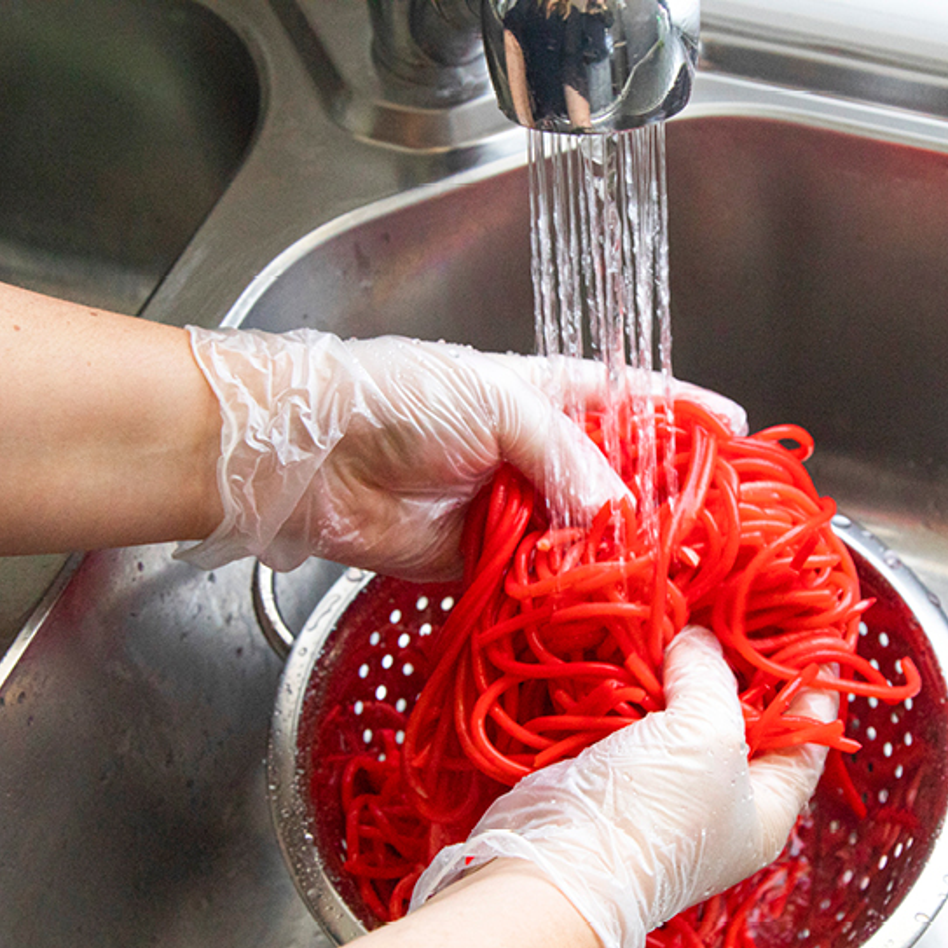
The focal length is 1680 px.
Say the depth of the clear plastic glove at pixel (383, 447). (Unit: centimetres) 57.2 centimetres
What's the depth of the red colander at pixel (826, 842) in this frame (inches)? 24.4 inches
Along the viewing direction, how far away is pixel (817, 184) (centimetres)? 66.7 centimetres
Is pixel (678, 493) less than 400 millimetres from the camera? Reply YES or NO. NO
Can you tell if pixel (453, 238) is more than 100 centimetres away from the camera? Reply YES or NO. NO
